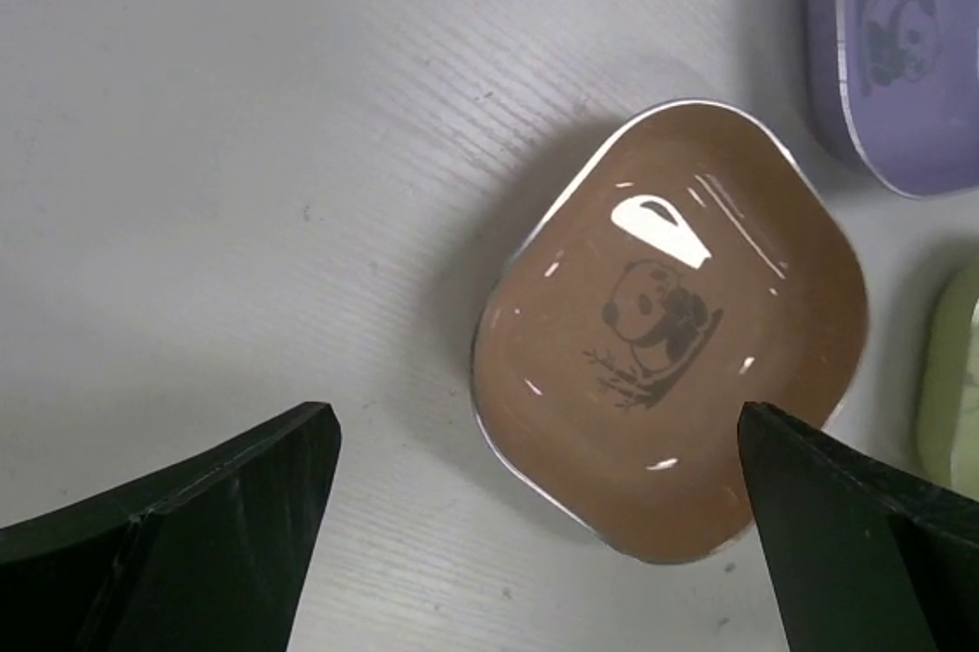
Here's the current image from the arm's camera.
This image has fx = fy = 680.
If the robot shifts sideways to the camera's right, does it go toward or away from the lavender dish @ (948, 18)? toward
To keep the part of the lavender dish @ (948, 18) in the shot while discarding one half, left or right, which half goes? left
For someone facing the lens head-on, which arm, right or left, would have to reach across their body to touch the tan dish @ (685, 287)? right
